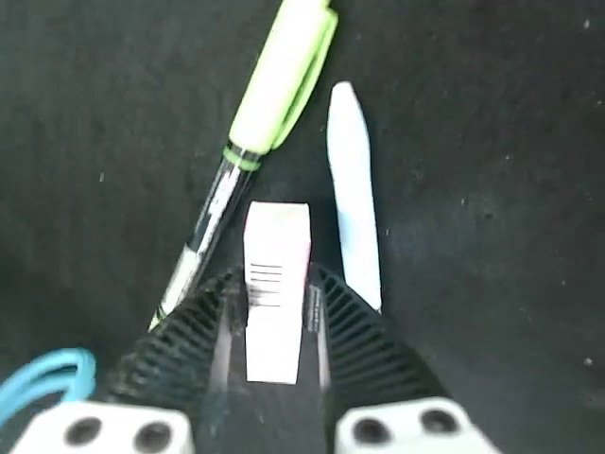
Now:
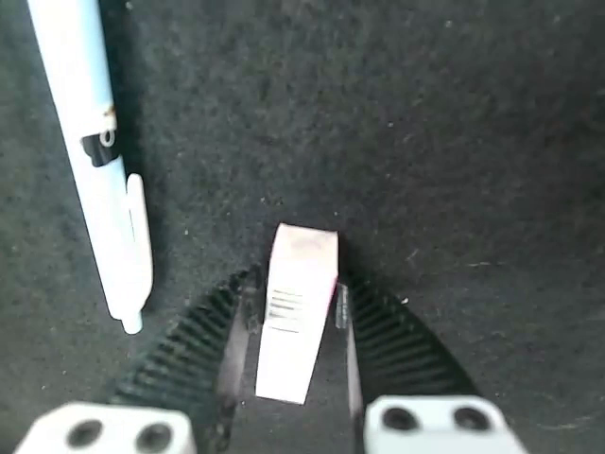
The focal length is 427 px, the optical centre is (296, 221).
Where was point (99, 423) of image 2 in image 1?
on the gripper
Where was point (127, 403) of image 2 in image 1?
on the gripper
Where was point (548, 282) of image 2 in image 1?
out of view
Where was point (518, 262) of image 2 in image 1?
out of view
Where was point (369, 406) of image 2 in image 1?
on the gripper
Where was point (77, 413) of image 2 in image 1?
on the gripper
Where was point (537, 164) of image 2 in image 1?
out of view
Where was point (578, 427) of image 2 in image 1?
out of view
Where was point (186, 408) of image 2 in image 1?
on the gripper
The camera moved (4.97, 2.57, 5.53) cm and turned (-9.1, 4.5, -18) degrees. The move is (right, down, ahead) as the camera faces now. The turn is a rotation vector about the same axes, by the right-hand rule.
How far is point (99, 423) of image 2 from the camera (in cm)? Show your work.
In image 1: it moves with the camera, so can't triangulate
Estimated depth: about 7.6 cm
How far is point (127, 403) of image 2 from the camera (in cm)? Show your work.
In image 1: it moves with the camera, so can't triangulate
Estimated depth: about 8.1 cm
